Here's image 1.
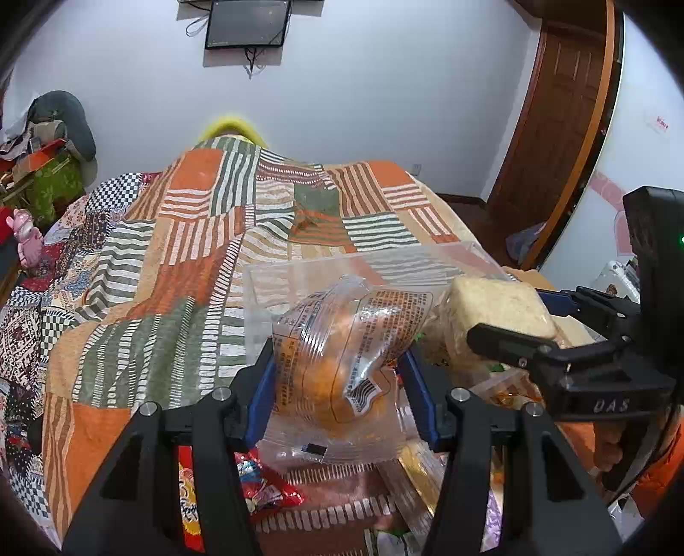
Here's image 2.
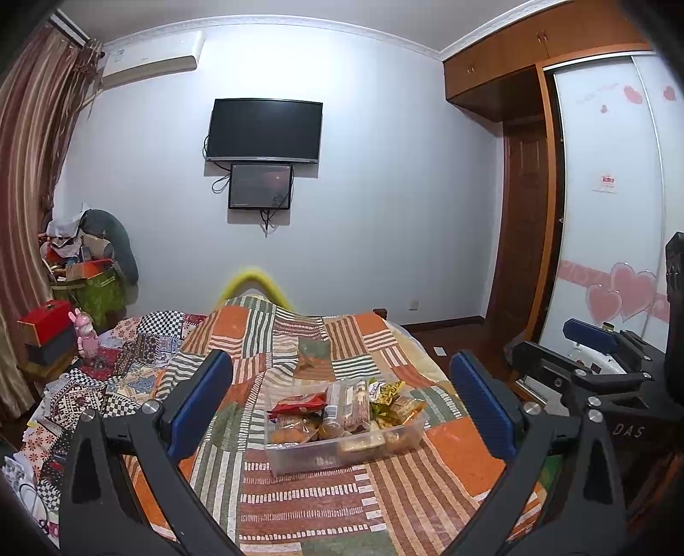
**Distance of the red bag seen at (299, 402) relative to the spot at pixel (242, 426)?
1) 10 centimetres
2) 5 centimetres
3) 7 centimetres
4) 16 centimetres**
4)

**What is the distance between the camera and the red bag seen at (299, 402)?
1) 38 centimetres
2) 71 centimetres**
1)

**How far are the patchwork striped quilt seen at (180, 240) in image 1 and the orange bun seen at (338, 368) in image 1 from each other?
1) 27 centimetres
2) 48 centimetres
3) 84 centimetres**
2)

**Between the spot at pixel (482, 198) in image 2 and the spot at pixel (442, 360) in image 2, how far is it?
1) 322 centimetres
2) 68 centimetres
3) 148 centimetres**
3)

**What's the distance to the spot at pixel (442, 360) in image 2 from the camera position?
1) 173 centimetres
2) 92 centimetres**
1)

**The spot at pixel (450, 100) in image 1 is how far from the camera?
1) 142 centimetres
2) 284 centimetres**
1)

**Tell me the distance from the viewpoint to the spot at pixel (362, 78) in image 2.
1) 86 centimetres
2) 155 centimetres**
2)

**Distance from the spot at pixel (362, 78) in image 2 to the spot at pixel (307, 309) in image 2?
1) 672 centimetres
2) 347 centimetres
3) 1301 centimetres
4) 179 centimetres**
4)

